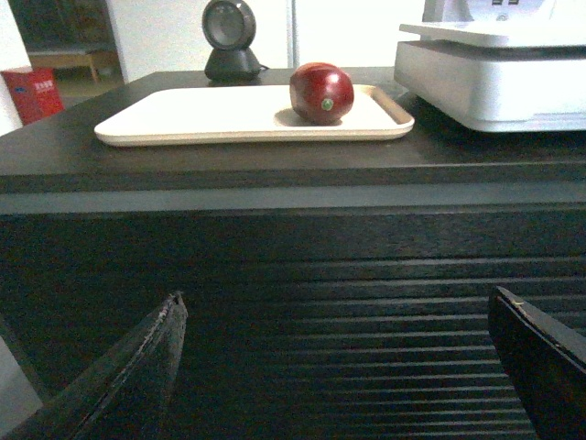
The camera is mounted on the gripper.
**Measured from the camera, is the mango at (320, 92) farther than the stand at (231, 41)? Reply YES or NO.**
NO

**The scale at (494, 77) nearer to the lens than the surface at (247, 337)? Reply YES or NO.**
YES

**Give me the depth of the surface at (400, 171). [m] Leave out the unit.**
0.284

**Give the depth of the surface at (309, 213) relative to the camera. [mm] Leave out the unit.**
301

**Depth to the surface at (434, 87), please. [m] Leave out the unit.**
0.379

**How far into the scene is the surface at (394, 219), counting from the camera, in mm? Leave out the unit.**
302

